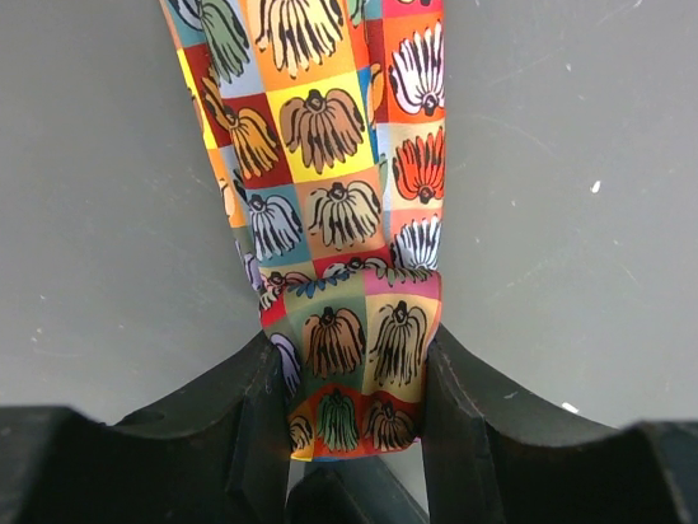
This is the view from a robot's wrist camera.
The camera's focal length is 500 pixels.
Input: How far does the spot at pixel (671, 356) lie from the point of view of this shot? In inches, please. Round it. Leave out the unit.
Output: 7
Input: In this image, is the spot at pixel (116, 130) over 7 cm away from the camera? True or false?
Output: True
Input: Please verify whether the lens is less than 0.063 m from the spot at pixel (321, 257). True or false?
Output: False
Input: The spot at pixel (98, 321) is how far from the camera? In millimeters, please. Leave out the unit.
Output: 144
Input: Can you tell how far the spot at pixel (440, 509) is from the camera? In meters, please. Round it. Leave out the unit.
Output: 0.09
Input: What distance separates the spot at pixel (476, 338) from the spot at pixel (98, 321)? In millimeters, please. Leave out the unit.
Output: 115
